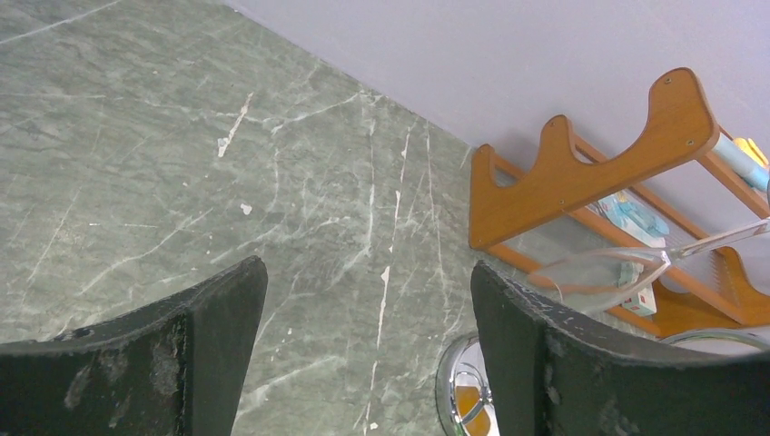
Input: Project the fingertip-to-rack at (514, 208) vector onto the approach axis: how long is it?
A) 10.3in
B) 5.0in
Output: A
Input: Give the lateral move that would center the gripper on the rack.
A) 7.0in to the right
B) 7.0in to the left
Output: A
